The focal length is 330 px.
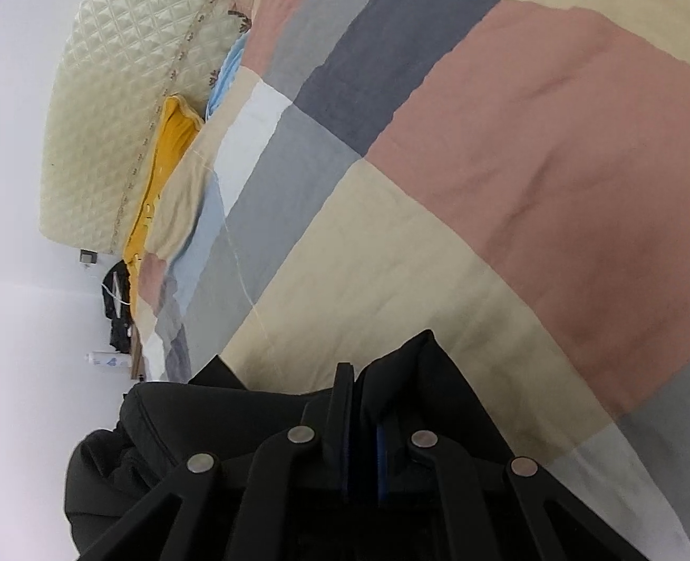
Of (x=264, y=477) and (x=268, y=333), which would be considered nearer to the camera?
(x=264, y=477)

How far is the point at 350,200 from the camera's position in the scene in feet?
0.797

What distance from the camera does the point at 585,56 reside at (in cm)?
11.0

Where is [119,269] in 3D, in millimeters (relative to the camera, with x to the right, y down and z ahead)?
(-998, -58, 1185)

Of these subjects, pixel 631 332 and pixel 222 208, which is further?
pixel 222 208

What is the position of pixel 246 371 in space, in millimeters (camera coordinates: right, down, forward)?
(-109, 98, 335)

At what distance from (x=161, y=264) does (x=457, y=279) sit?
0.679 metres

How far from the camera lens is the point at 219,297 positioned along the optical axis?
0.423 metres

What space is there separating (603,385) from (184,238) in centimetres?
66.6

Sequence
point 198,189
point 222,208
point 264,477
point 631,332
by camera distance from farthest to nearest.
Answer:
1. point 198,189
2. point 222,208
3. point 631,332
4. point 264,477

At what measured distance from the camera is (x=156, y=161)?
0.694 meters

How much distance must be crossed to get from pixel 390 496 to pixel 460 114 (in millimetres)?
199

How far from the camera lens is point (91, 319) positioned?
123.7cm

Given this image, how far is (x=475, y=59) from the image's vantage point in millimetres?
167

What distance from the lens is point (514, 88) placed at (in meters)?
0.146

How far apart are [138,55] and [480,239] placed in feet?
2.920

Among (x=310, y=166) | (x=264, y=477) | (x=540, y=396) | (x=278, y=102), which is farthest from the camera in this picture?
(x=278, y=102)

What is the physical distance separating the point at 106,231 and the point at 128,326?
43.5 cm

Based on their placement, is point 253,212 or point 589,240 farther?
point 253,212

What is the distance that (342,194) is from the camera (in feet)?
0.820

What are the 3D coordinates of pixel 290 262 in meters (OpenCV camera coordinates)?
(-0.049, -0.016, 0.293)

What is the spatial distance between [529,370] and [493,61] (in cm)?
18.6

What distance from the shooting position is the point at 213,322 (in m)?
0.432
